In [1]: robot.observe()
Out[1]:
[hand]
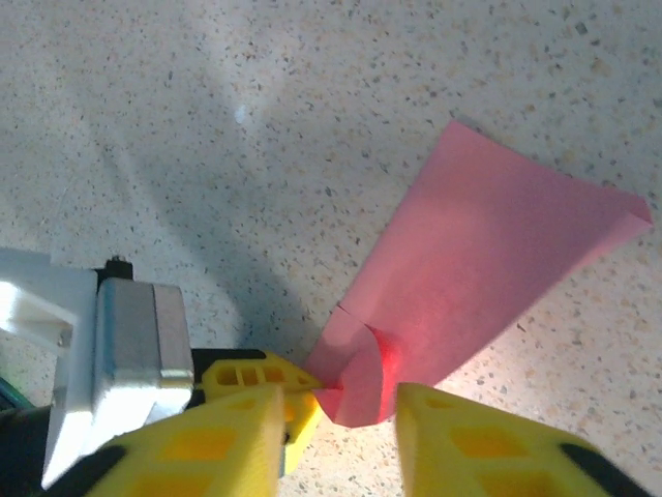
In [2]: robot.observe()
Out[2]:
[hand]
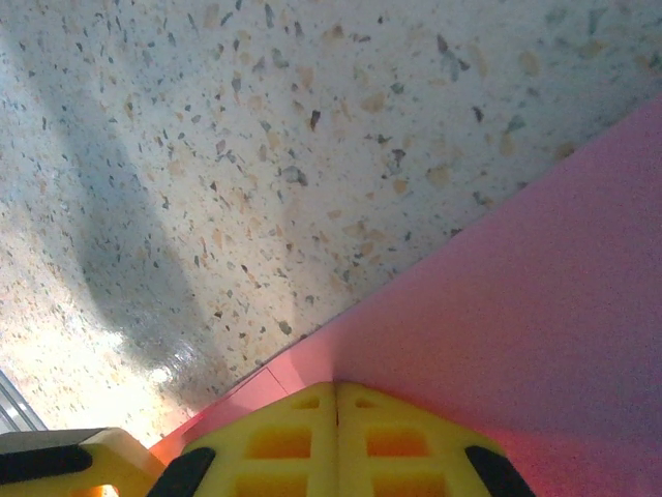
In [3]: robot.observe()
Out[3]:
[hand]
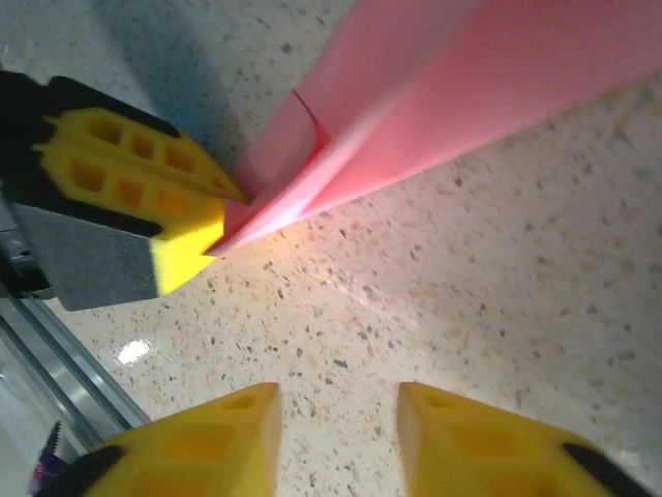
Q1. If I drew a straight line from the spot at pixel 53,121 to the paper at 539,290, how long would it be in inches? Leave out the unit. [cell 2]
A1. 5.6

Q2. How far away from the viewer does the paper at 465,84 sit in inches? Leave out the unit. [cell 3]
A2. 4.2

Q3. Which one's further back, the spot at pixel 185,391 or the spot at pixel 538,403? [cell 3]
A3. spot at pixel 185,391

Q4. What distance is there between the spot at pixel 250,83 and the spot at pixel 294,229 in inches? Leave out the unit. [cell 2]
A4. 1.2

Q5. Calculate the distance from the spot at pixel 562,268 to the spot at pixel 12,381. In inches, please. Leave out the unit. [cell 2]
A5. 11.5

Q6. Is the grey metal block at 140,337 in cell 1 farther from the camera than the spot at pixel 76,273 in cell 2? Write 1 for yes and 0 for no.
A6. 0

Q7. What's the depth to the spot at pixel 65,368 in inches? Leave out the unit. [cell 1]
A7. 4.4

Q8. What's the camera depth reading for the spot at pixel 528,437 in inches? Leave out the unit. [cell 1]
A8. 2.6

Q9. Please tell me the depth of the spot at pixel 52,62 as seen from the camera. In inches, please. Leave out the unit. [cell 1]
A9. 12.2

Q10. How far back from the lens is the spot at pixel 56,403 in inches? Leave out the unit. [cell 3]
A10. 10.2

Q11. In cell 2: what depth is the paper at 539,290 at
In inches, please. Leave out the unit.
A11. 2.5

